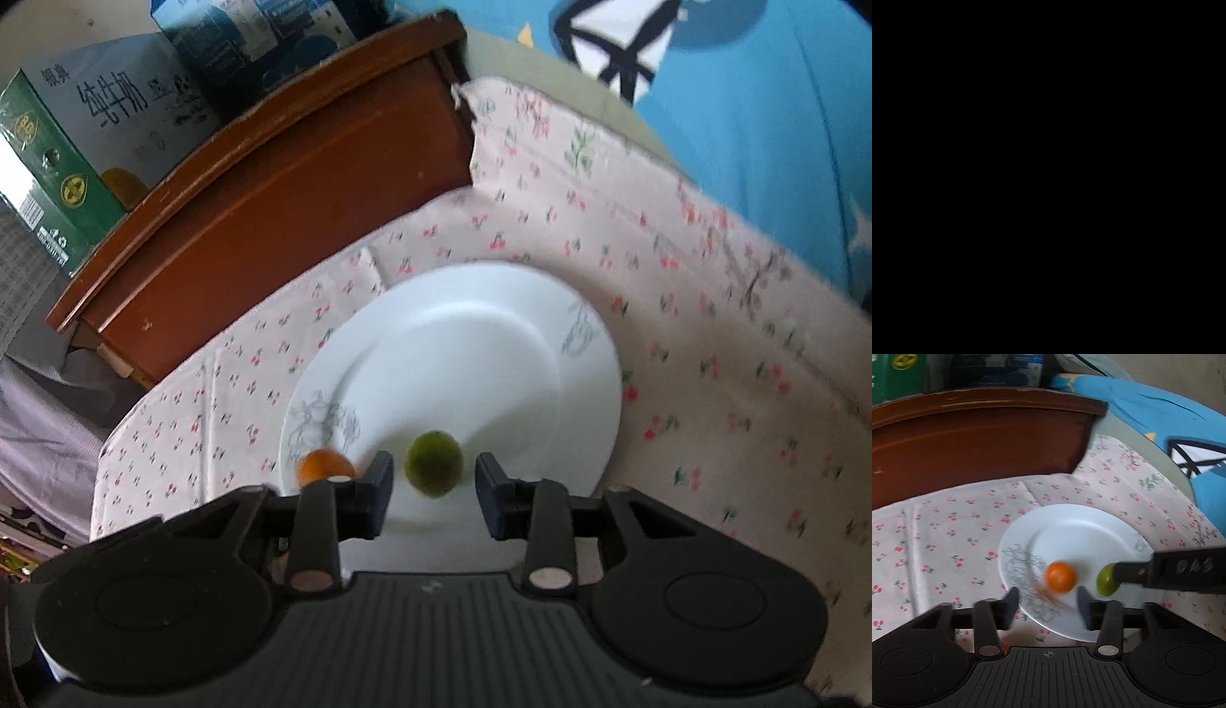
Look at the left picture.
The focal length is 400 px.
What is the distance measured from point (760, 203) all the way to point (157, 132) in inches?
20.11

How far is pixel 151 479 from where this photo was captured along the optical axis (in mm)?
322

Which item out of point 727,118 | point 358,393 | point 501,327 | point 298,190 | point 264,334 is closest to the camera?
point 727,118

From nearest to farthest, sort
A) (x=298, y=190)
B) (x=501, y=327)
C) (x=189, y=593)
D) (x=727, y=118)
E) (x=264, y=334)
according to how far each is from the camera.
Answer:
(x=189, y=593) → (x=727, y=118) → (x=501, y=327) → (x=298, y=190) → (x=264, y=334)

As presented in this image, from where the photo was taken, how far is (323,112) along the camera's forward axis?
10.76 inches

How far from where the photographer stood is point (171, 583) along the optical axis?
0.048 metres

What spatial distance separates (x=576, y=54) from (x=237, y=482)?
0.338m

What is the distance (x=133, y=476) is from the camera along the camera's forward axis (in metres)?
0.338

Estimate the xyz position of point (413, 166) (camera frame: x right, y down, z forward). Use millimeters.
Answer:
(-16, -179, 334)

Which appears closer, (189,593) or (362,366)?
(189,593)

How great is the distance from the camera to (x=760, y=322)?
0.412ft

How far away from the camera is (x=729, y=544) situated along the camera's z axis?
0.055m

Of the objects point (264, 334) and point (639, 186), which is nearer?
point (639, 186)

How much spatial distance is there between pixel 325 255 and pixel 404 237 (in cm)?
8.4

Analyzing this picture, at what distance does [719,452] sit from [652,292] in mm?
97

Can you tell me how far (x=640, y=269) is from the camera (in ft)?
0.662

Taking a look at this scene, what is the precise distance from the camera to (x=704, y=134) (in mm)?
102

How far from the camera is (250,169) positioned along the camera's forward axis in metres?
0.286

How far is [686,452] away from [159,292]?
1.446ft

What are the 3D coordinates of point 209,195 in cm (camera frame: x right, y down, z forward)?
(-18.9, -14.6, 29.0)

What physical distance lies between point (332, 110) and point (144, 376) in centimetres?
36.7

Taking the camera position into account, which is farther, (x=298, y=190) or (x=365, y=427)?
(x=298, y=190)

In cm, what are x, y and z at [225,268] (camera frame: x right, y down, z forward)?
(-19.7, -9.4, 34.6)
